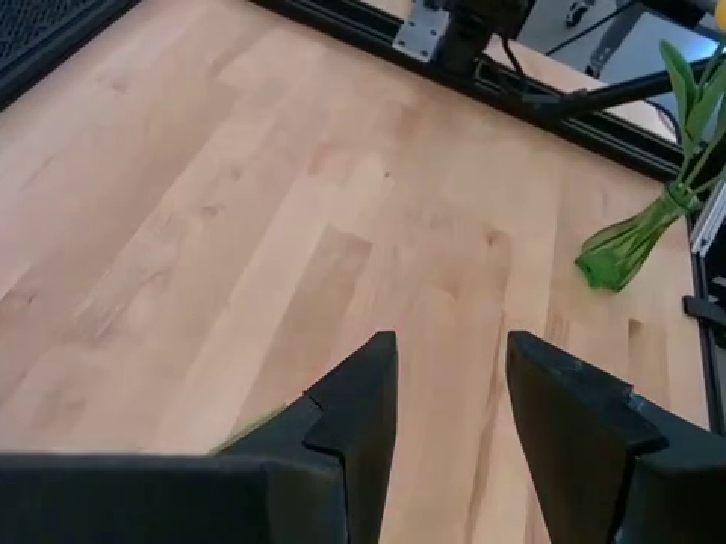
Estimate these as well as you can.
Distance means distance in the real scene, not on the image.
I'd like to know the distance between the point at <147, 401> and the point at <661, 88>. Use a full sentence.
The point at <147, 401> and the point at <661, 88> are 24.7 inches apart.
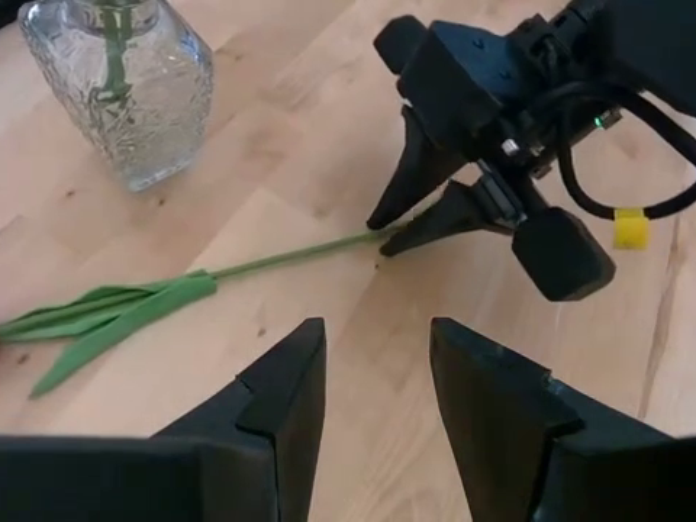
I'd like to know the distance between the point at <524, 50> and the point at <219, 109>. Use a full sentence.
The point at <524, 50> and the point at <219, 109> are 7.9 inches apart.
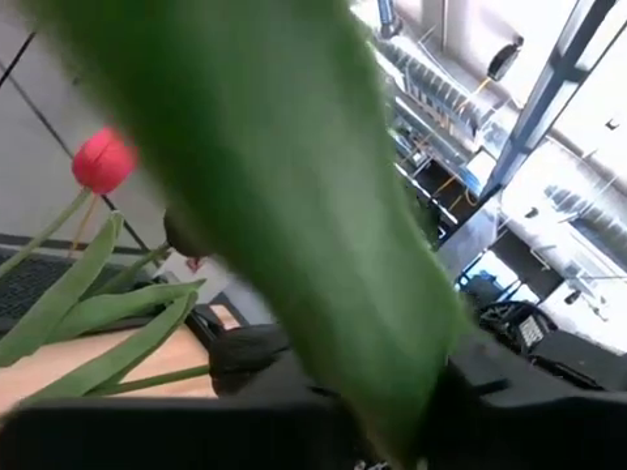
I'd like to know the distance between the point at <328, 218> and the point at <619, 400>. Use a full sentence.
The point at <328, 218> and the point at <619, 400> are 1.5 inches apart.
